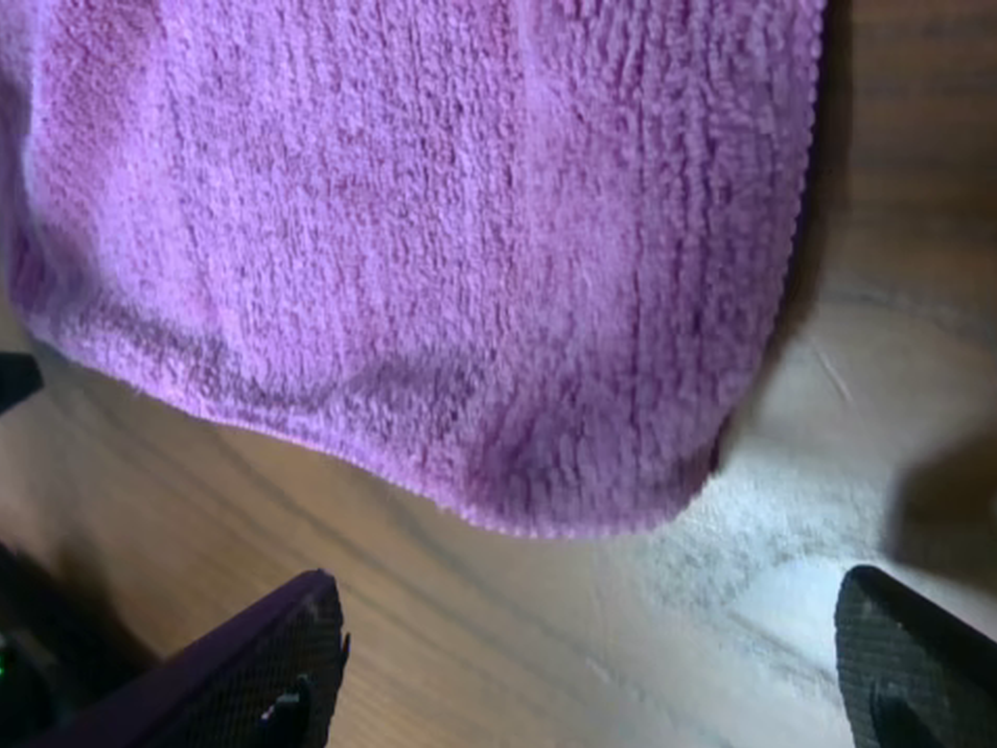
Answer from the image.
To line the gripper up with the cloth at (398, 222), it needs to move 0.04 m to the left.
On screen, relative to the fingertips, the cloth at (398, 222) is higher.
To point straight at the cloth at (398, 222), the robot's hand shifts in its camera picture up.
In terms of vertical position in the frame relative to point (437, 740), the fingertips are further up.
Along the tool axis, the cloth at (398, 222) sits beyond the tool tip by 0.07 m.
